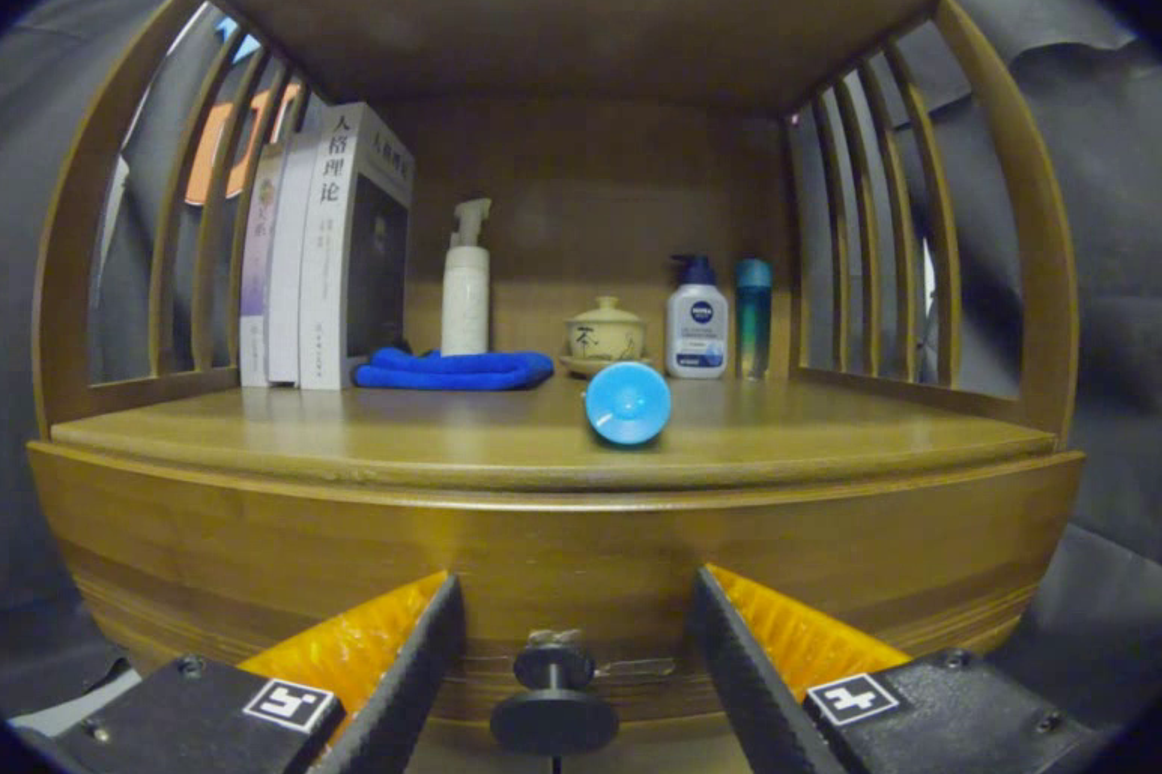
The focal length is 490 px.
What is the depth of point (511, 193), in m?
0.482
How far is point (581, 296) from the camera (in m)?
0.501
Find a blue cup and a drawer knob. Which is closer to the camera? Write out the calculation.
Blue cup: at (627, 403), depth: about 17.6 cm
Drawer knob: at (553, 702), depth: about 10.1 cm
Compare the depths: 10.1 < 17.6
Answer: drawer knob
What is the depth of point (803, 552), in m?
0.142
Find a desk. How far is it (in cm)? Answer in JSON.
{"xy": [442, 444], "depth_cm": 17.1}
